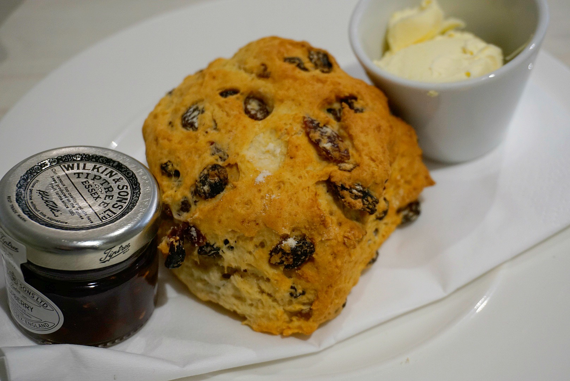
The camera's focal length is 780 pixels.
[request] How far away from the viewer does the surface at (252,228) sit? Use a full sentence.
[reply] Looking through the camera, the surface at (252,228) is about 21.6 cm away.
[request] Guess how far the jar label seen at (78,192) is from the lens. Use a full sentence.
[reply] Along the camera's viewing axis, the jar label seen at (78,192) is 21.1 cm out.
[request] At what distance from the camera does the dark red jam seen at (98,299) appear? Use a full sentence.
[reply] The estimated depth of the dark red jam seen at (98,299) from the camera is 21.0 cm.
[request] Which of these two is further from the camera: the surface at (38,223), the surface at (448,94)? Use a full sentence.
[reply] As for the surface at (38,223) and the surface at (448,94), the farther away is the surface at (448,94).
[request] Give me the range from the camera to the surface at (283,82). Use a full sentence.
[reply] Measured from the camera, the surface at (283,82) is 23.7 cm away.
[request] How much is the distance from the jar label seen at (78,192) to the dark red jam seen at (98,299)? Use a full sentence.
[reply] From the jar label seen at (78,192) to the dark red jam seen at (98,299) it is 2.9 cm.
